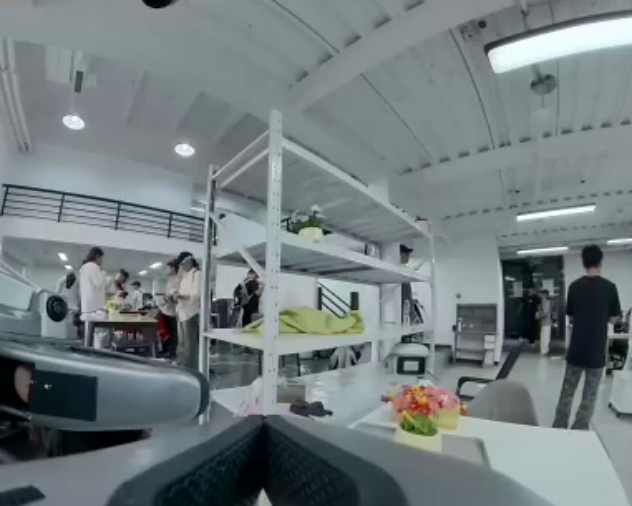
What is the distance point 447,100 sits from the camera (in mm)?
2042

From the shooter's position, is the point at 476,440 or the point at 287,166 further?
the point at 287,166

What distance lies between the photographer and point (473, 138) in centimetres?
249.2

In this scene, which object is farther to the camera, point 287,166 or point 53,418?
point 287,166

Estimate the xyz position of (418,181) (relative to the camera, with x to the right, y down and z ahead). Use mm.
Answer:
(1348, -940, 3273)

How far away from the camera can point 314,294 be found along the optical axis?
4818 mm

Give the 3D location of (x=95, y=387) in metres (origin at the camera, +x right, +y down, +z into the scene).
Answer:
(-0.089, 0.053, 0.067)

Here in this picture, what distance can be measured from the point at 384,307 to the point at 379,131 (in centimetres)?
179.2

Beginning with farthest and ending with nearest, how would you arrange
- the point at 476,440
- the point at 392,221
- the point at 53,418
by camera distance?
1. the point at 392,221
2. the point at 476,440
3. the point at 53,418

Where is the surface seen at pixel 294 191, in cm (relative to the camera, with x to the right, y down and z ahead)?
(-12.4, -37.5, 152.5)

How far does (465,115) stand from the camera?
2.19 m

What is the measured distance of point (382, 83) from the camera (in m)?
1.93

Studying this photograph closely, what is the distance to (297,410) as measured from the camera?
3.238ft

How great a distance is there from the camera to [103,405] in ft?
0.22

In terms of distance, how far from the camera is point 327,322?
49.75 inches

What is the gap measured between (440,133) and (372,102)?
85.9 cm

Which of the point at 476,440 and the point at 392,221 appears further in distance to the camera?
the point at 392,221

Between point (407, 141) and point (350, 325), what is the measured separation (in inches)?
89.88

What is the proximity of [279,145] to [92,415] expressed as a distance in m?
1.07

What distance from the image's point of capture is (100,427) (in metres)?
0.06

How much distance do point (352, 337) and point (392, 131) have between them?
2.20 meters

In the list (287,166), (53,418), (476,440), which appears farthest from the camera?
(287,166)

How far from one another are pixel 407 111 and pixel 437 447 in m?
2.55
